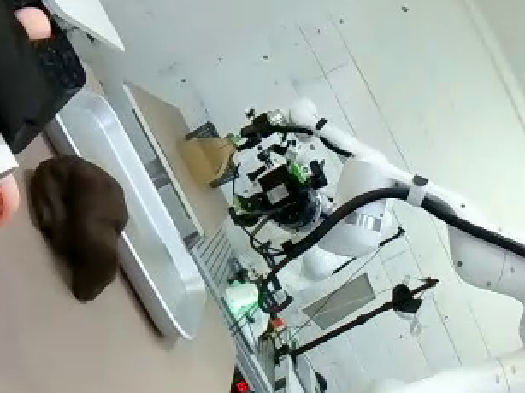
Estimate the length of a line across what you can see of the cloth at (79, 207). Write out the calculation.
Real span ≈ 13.5 cm
Opposite edges: (52, 157), (117, 278)
Apparent span = √((117 - 52)² + (278 - 157)²) = 137 px
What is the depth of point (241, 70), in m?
3.855
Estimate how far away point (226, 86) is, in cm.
389.2
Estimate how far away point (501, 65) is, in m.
3.393
